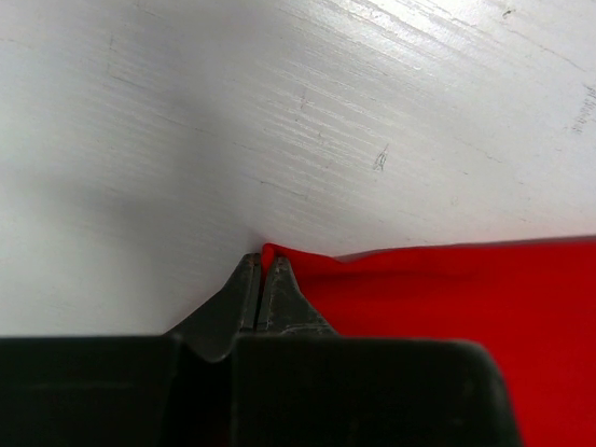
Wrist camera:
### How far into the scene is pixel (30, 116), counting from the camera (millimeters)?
119 mm.

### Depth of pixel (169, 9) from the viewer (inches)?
4.3 in.

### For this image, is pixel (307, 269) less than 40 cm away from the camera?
Yes.

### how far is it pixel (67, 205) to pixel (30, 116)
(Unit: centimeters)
2.9 cm.

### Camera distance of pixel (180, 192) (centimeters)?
13.5 cm.

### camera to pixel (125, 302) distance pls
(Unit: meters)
0.155 m.

